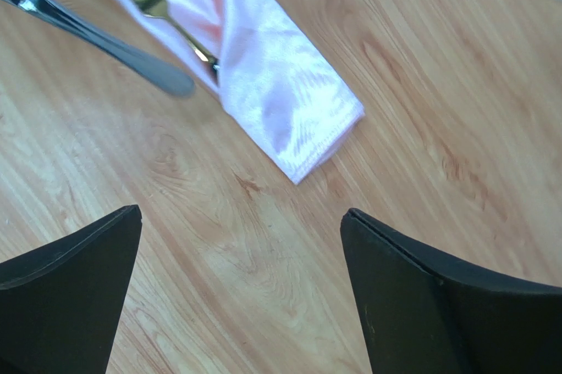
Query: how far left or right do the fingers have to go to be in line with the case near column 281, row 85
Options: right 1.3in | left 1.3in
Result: right 1.3in
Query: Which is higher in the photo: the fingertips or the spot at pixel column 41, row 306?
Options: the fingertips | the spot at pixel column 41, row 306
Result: the fingertips
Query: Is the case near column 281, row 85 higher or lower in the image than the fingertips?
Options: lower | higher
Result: higher
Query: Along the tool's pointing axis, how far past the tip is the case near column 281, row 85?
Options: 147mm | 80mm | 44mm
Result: 147mm
